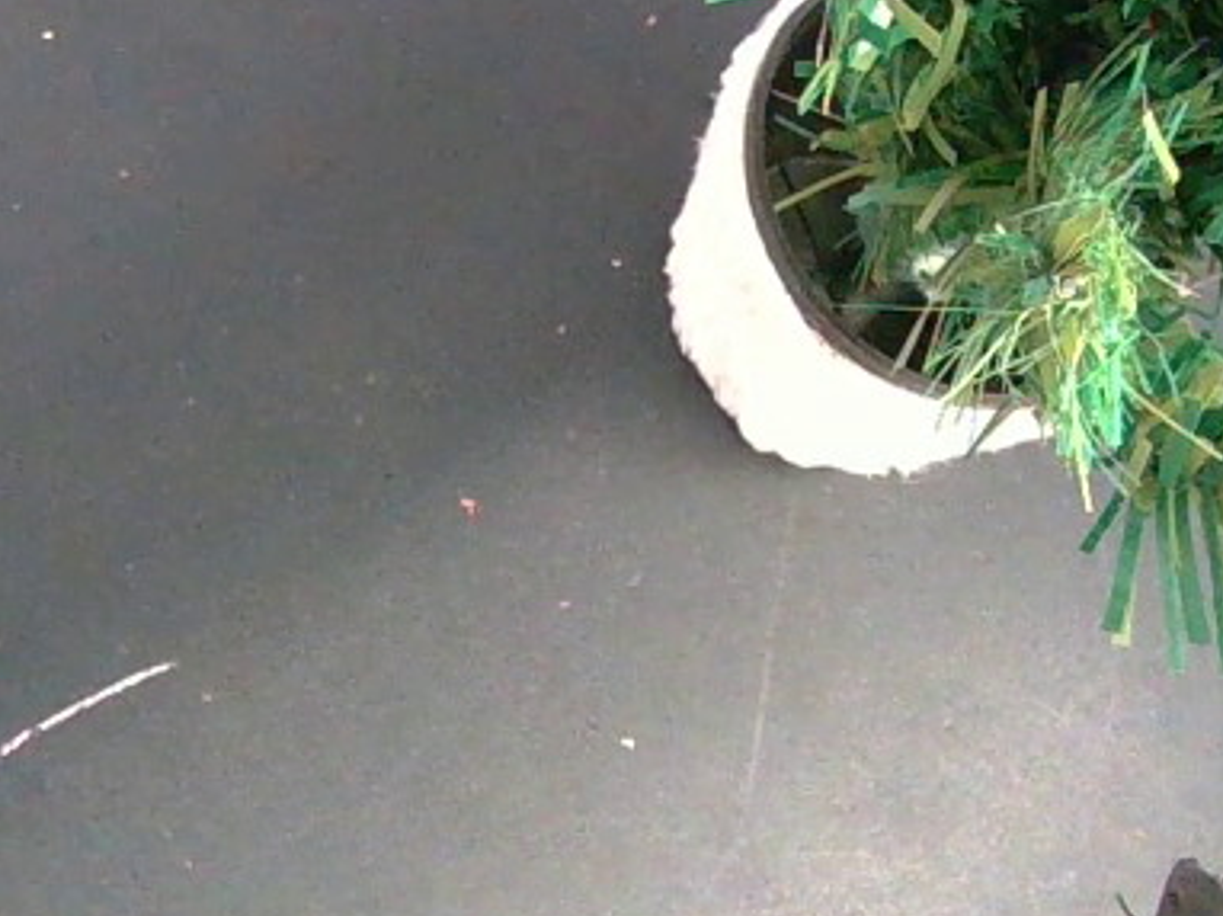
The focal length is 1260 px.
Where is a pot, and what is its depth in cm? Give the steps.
Position in the image: (805, 389)
Endpoints: (717, 99), (903, 472)
Apparent size = sqrt((903 - 717)^2 + (472 - 99)^2) = 417 px
Real size ≈ 8.8 cm
Depth = focal length * real size / apparent size = 1260 * 8.8 / 417 = 26.6 cm
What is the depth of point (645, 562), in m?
0.286
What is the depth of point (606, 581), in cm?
28.3
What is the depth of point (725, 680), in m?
0.284
